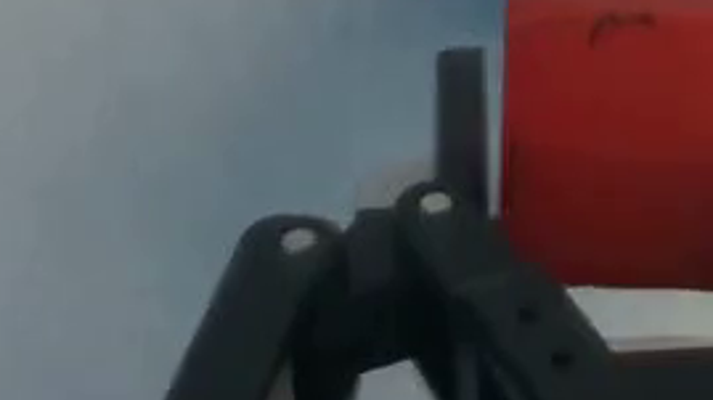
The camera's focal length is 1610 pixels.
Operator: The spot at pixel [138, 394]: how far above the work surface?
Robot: The spot at pixel [138, 394] is 0.0 cm above the work surface.
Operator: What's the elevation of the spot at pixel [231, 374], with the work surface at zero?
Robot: Relative to the work surface, the height of the spot at pixel [231, 374] is 15.9 cm.
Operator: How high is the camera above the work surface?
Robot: The lens's height over the work surface is 28.3 cm.
